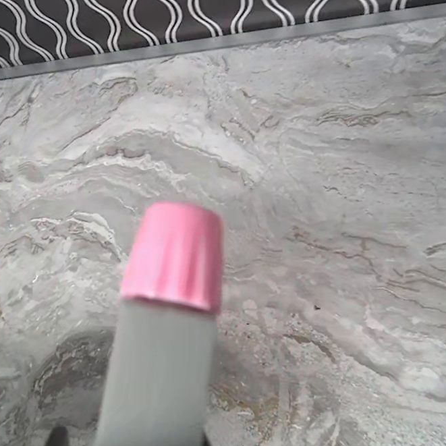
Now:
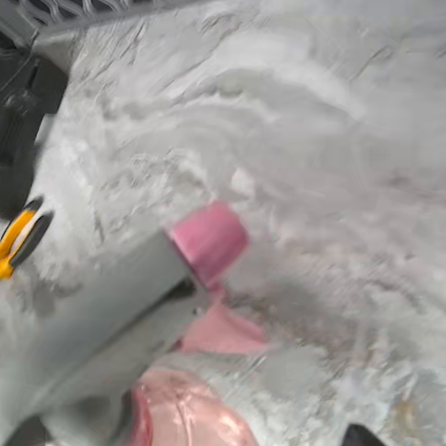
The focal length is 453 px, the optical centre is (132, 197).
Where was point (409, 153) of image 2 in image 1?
[305, 209]
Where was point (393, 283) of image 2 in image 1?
[306, 334]
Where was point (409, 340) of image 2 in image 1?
[328, 390]
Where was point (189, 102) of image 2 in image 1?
[91, 163]
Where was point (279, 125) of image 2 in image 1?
[184, 185]
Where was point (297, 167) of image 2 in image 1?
hidden
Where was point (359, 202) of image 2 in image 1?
[267, 257]
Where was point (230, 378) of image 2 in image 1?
out of view
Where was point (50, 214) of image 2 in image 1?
out of view
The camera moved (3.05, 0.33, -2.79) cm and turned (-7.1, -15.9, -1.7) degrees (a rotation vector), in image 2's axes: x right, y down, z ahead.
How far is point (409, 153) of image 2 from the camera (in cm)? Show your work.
Same point in image 1: (305, 209)
Lens distortion: small
Without the rotation = (305, 209) rotated by (7.1, 15.9, 1.7) degrees = (473, 158)
Parallax in x = 473 − 409 = 64 px
Pixels from centre = 473 − 132 = 341 px
Depth = (focal length × move right − pixels from centre × move ahead) ÷ parallax = (453 × 3.05 − 341 × (-2.79)) ÷ 64 = (1381.65 − (-951.39)) ÷ 64 = 2333.04 ÷ 64 = 36.5 cm
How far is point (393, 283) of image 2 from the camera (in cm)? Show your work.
Same point in image 1: (306, 334)
Lens distortion: small, but non-square pixels can throw off triangulation
Estimated depth ≈ 34.5 cm
